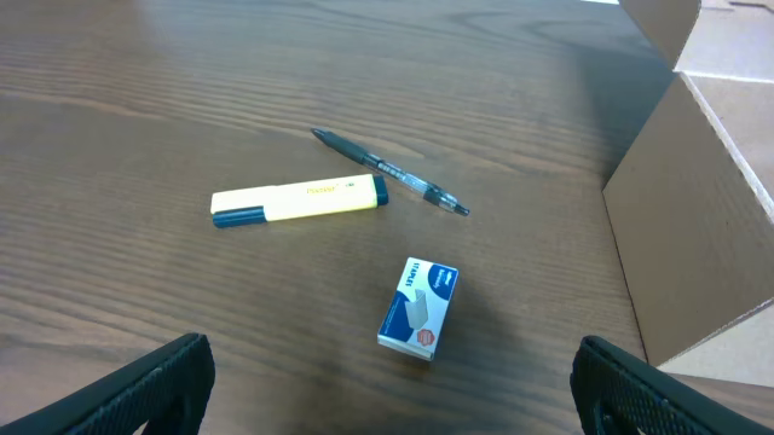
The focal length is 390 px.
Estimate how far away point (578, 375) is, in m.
0.094
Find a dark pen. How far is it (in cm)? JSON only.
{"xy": [433, 193], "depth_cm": 27.9}
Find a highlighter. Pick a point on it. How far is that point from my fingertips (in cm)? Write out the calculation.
Where the fingertips would meet: at (385, 356), depth ≈ 9.5 cm
Highlighter: at (347, 193), depth ≈ 26.7 cm
Ahead = object depth - fingertip depth = 26.7 - 9.5 = 17.2 cm
Right of the fingertips ≈ -2.8 cm
Down from the fingertips ≈ -5.0 cm
Distance = √(ahead² + right² + down²) = √(17.2² + (-2.8)² + (-5.0)²) = 18.1 cm
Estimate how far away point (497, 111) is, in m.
0.350
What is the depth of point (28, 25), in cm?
42.8
